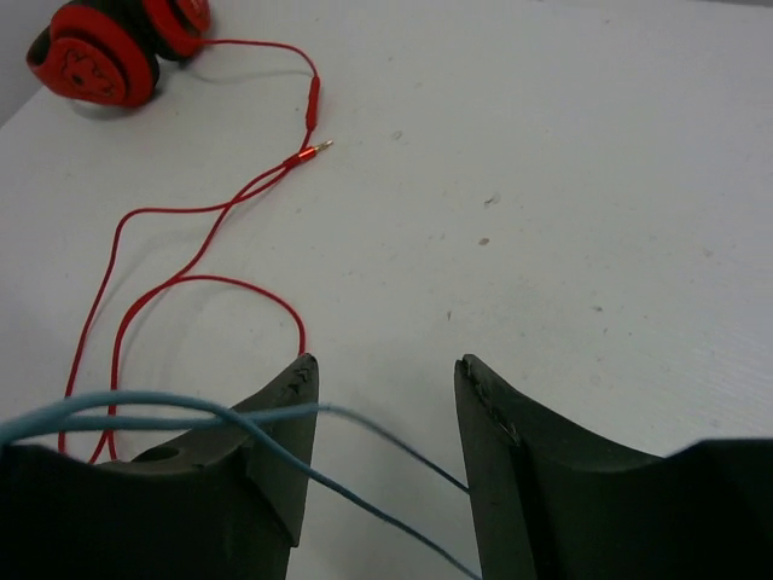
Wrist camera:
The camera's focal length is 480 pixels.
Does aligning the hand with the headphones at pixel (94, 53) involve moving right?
No.

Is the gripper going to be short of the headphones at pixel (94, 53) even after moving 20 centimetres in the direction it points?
Yes.

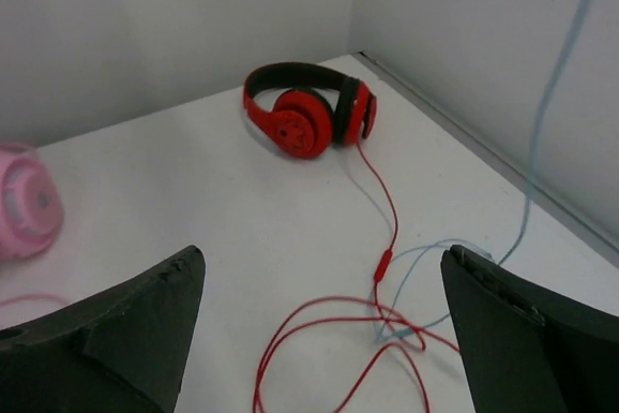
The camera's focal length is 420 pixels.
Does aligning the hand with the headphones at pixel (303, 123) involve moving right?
No.

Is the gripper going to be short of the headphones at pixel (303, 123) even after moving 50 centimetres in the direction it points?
No.

